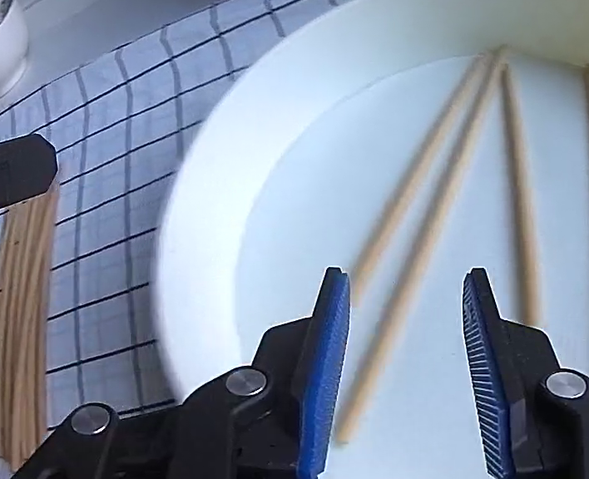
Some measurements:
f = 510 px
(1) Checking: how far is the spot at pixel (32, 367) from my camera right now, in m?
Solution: Maybe 0.318 m.
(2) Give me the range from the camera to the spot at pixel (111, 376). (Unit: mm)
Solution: Roughly 298 mm from the viewpoint.
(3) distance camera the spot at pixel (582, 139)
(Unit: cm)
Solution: Close to 23.4 cm.
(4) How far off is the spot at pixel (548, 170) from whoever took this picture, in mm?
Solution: 234 mm, roughly.
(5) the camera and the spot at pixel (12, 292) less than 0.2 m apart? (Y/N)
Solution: N.
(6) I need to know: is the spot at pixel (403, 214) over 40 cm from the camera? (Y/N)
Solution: N.
